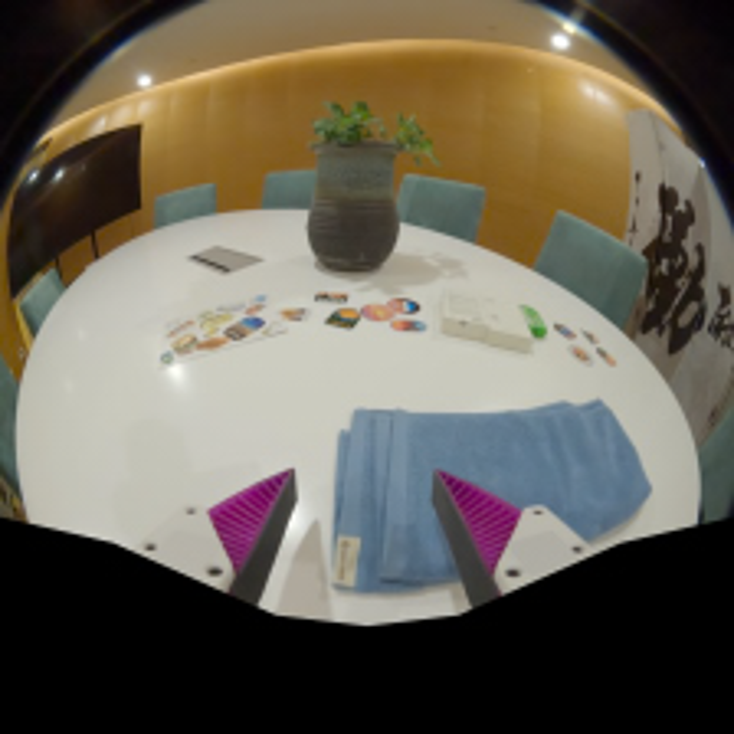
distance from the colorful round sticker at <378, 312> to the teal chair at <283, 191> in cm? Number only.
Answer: 157.3
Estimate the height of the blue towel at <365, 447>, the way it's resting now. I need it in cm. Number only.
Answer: 1.9
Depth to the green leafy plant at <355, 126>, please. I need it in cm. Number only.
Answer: 38.2
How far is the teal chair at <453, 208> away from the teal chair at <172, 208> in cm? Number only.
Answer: 181.1
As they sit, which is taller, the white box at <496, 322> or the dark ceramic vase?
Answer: dark ceramic vase
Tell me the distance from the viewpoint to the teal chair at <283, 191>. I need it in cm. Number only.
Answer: 152.6
